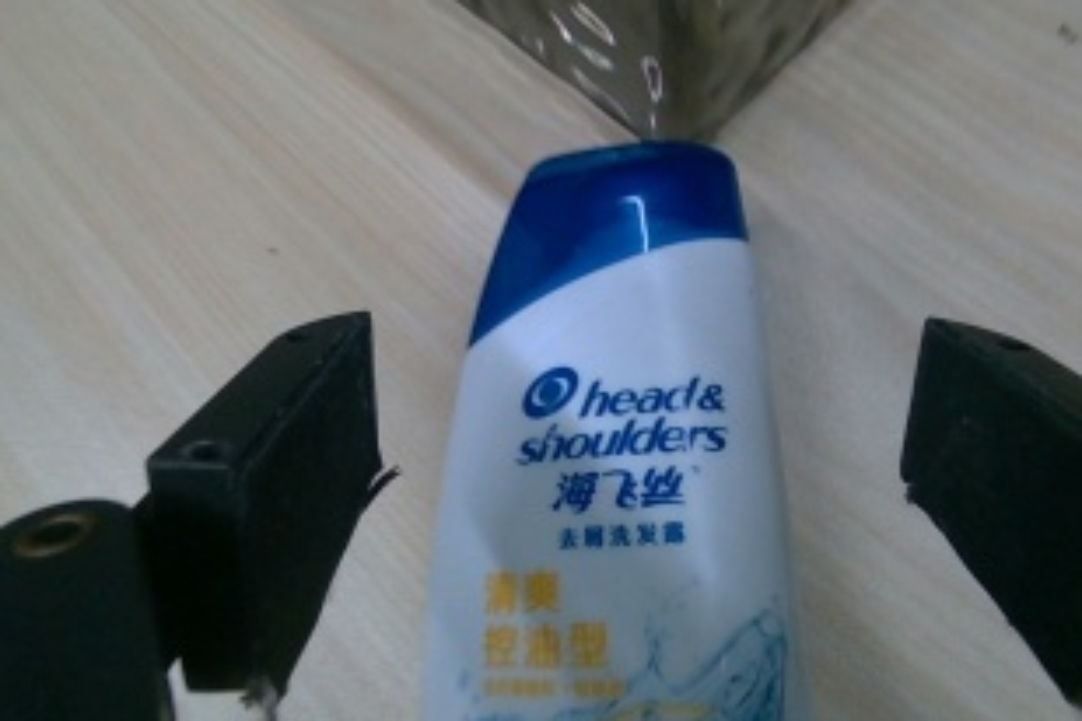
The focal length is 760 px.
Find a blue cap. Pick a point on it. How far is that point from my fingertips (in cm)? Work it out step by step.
Where the fingertips would meet: at (626, 345), depth: about 11.2 cm
Blue cap: at (614, 204), depth: about 13.4 cm
Forward = object depth - fingertip depth = 13.4 - 11.2 = 2.2 cm
Right of the fingertips: about 0.0 cm
Down from the fingertips: about -2.3 cm
Distance = sqrt(forward^2 + right^2 + down^2) = sqrt(2.2^2 + 0.0^2 + (-2.3)^2) = 3.2 cm
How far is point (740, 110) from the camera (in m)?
0.179
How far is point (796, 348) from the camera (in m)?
0.156
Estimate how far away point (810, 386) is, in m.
0.153
